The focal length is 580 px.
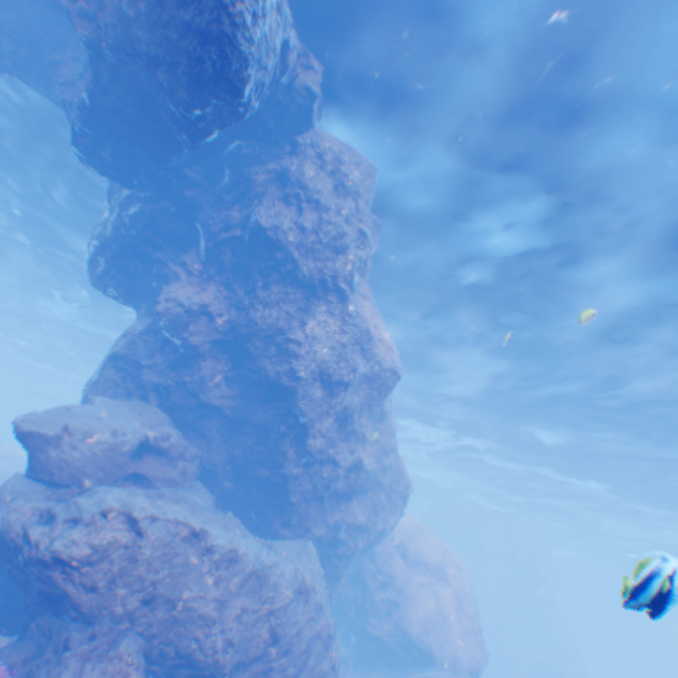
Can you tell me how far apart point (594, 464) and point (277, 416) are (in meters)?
24.4

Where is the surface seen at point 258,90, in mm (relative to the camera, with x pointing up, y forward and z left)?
(4289, 9901, 1455)

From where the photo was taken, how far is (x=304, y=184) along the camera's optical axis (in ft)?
42.1

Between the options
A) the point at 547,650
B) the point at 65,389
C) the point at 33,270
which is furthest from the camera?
the point at 65,389

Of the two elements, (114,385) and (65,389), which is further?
(65,389)

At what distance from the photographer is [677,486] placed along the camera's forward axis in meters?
31.6

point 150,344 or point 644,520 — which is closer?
point 150,344

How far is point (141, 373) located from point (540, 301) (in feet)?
40.1

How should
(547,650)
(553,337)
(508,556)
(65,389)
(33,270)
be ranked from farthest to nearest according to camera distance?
1. (65,389)
2. (508,556)
3. (547,650)
4. (33,270)
5. (553,337)

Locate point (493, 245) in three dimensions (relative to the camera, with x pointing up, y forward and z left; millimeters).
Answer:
(2565, 16631, -4131)

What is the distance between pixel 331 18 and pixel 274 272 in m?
5.15

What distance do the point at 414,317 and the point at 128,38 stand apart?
1479 cm

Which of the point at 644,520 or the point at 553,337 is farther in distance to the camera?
the point at 644,520

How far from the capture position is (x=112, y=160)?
1225cm

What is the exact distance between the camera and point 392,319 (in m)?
22.5

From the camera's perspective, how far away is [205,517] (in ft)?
37.1

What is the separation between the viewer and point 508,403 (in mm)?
27337

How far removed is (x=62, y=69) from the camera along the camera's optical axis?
12245mm

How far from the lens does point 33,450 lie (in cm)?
1069

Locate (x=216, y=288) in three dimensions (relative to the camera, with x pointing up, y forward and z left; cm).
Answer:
(118, 1339, 296)

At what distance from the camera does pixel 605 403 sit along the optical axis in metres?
24.5

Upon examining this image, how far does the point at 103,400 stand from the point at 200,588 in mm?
5009

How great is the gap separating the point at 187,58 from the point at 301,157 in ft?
14.7
